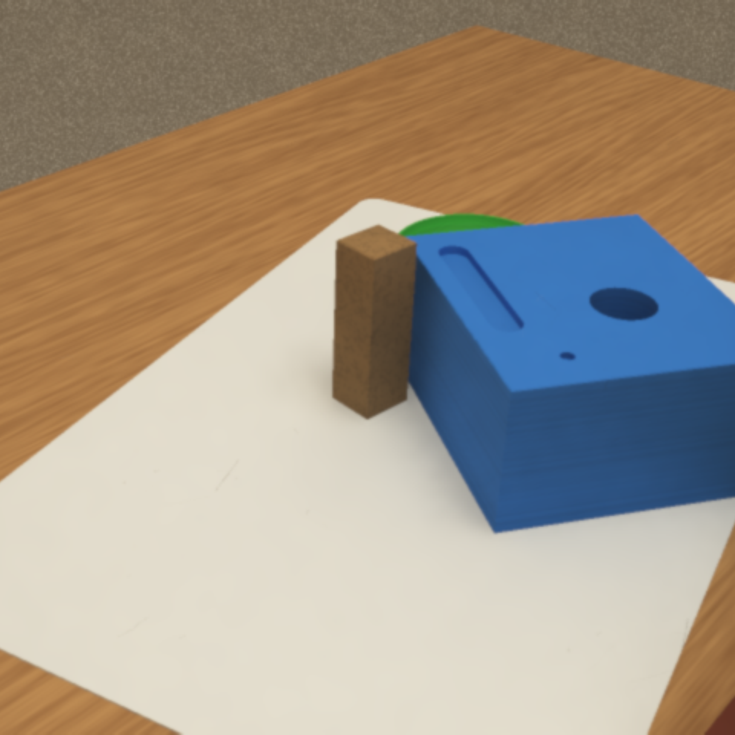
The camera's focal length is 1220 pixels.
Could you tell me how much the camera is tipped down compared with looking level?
32°.

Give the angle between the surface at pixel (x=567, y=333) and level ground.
0°.

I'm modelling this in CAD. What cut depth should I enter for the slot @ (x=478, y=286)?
0.4 centimetres.

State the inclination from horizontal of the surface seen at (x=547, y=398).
90°.

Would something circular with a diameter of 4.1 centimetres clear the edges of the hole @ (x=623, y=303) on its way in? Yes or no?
No.

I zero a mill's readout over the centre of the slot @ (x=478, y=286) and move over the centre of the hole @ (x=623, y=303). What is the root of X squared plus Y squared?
6.2 centimetres.

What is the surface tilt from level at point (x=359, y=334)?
90°.

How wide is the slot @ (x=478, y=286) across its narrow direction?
1.5 centimetres.

